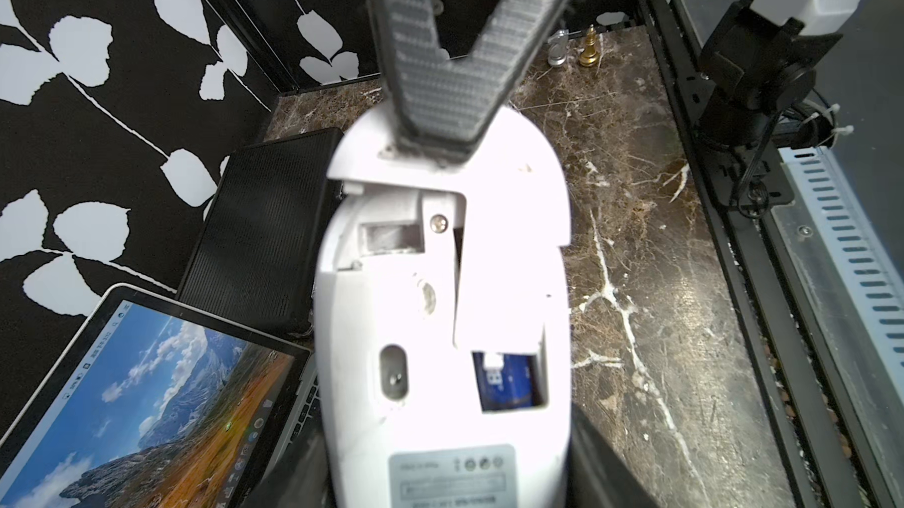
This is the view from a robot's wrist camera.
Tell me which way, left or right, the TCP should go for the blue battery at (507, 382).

Right.

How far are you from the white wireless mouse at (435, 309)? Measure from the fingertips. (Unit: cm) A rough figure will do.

The gap is 4 cm.

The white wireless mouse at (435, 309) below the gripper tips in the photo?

No.

